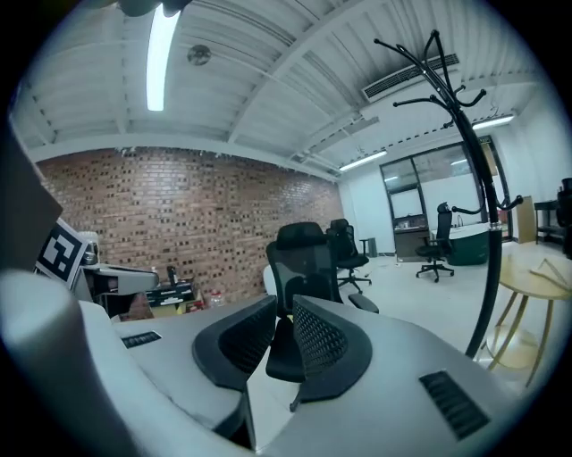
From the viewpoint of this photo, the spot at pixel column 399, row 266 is 3.0 m away.
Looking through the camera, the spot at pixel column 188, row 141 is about 2.0 m away.
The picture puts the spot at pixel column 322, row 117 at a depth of 2.5 m.
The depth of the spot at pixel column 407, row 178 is 3.7 m.
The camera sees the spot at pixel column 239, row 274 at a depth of 2.4 m.
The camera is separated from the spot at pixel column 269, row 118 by 2.4 m.
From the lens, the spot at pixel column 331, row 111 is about 2.3 m away.
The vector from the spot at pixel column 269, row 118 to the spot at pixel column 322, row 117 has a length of 1.1 m.
